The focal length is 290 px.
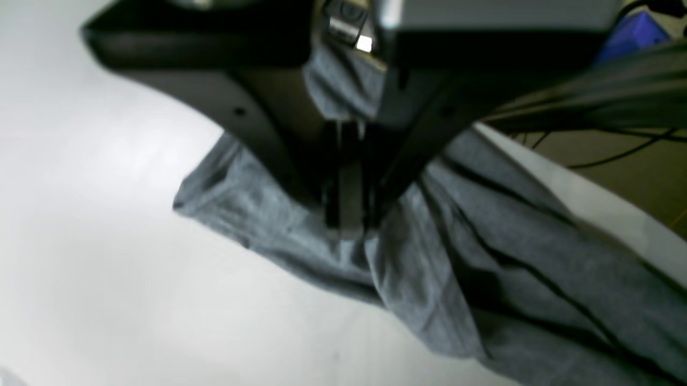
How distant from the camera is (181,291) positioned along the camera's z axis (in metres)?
0.322

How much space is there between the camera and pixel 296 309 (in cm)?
31.1

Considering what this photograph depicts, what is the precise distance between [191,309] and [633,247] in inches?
17.19

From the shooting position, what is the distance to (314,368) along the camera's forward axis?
0.323 meters

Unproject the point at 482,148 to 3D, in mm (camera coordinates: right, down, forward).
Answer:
(116, -38, 240)

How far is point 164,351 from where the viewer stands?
338mm

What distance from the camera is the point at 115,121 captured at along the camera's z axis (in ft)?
0.934

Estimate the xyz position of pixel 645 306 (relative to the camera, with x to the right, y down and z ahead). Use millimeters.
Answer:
(254, 95, 237)

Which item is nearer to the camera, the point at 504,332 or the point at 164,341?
the point at 504,332

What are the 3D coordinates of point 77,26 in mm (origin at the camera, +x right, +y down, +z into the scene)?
(-251, -159, 270)

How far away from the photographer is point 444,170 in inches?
9.61

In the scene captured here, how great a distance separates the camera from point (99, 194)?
0.301 m

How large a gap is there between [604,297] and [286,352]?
30.7 centimetres

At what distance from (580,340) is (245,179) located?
0.331 m

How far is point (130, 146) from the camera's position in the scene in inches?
11.39

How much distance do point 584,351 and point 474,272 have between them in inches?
4.56

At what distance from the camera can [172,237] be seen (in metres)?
0.307

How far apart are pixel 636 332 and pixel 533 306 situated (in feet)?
0.302

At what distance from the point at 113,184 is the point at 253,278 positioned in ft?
0.560
